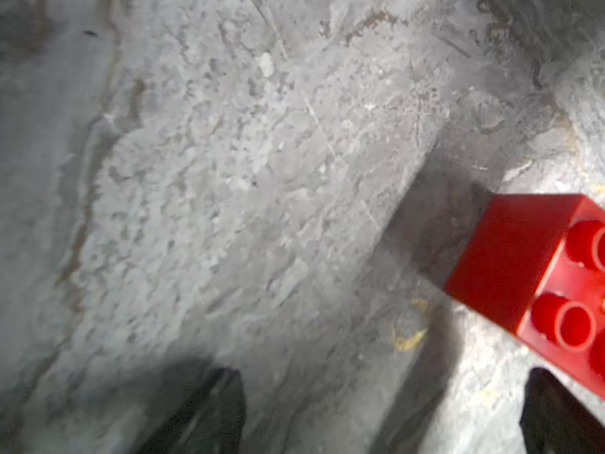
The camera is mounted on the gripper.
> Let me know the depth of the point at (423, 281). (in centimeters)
Relative to the camera, the point at (423, 281) sits at a depth of 11.3 centimeters.
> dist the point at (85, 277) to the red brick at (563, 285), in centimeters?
Measured in 3D, the distance from the point at (85, 277) to the red brick at (563, 285) is 11.1 centimeters.
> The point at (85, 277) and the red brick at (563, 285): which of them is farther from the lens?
Seen from the camera, of the point at (85, 277) and the red brick at (563, 285) the further one is the point at (85, 277).
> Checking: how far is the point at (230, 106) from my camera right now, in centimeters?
The depth of the point at (230, 106) is 10.9 centimeters.
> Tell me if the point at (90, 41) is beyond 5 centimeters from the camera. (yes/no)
yes
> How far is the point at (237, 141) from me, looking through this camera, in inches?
From the viewpoint of this photo, the point at (237, 141) is 4.3 inches away.
